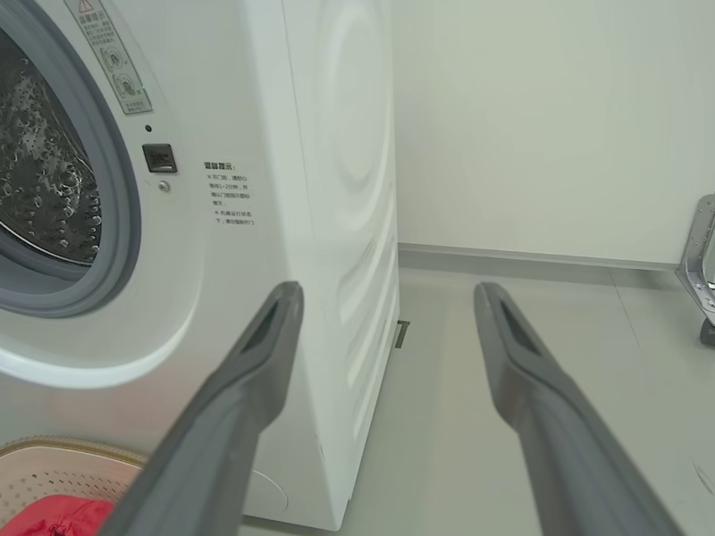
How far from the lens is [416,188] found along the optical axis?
949mm

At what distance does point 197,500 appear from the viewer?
2.35 inches

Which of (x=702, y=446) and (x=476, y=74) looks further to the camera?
(x=476, y=74)

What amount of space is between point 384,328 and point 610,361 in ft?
1.403

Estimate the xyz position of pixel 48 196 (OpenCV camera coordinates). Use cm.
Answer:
(-46.0, -10.6, 65.3)

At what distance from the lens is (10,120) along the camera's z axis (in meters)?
0.618

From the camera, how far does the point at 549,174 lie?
87.0cm

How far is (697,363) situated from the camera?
0.754 m

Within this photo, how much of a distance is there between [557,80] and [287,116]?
0.672 m

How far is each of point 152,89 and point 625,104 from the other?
80.5cm

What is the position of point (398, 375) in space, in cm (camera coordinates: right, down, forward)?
(7.2, 19.6, 79.0)

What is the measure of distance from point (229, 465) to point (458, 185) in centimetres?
91.1

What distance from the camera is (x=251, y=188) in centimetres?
30.9

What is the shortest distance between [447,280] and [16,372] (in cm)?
84.1

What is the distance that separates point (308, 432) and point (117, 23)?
368 mm

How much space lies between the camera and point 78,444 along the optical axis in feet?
1.663

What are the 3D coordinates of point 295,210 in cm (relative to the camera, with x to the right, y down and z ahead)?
(-4.9, -4.5, 33.6)

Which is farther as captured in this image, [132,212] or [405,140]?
[405,140]

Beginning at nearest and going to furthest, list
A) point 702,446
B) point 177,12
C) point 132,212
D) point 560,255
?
1. point 177,12
2. point 132,212
3. point 702,446
4. point 560,255

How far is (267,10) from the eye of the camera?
0.277m

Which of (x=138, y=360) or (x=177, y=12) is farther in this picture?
(x=138, y=360)

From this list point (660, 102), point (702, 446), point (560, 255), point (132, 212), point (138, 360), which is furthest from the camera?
point (560, 255)

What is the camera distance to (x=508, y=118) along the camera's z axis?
0.840 meters
